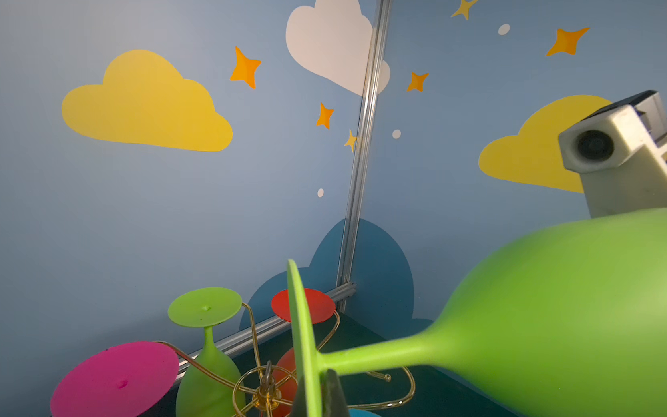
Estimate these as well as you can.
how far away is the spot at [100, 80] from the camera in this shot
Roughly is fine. 37 centimeters
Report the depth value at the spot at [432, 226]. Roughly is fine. 78 centimeters
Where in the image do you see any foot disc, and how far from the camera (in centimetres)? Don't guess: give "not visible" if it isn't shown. [301, 340], 9 centimeters
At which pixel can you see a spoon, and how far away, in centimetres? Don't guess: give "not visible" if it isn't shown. not visible
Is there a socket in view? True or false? false
